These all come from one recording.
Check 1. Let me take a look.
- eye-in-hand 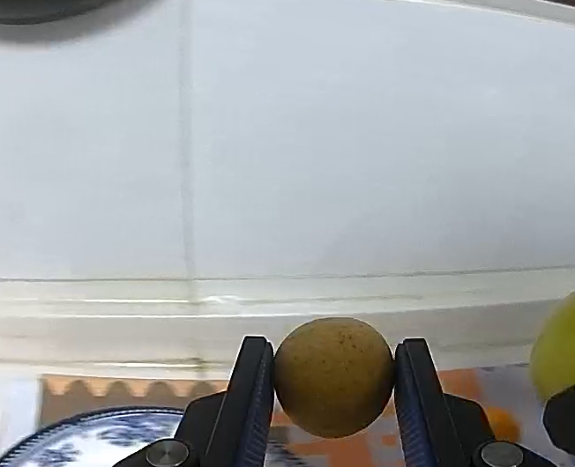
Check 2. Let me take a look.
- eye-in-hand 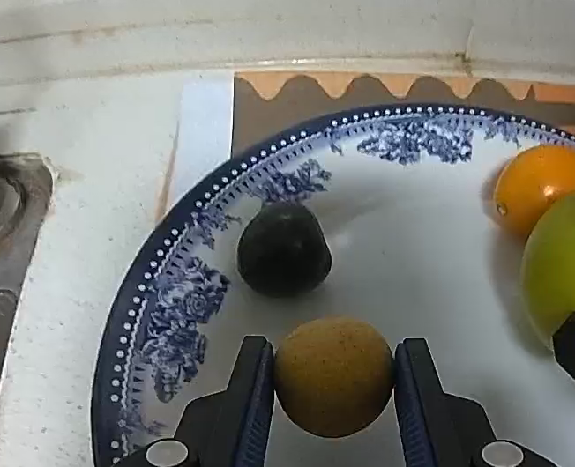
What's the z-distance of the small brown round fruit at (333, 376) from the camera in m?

0.106 m

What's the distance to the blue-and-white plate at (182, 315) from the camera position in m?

0.152 m

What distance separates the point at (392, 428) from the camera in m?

0.136 m

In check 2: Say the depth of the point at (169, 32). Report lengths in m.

0.232 m

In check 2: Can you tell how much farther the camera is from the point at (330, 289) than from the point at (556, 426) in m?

0.030 m

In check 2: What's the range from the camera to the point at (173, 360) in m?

0.143 m

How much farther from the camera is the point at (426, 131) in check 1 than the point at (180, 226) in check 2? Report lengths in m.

0.143 m

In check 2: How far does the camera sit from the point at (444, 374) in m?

0.146 m

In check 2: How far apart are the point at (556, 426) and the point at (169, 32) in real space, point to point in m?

0.219 m

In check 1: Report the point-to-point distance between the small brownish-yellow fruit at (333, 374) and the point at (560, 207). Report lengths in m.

0.305 m

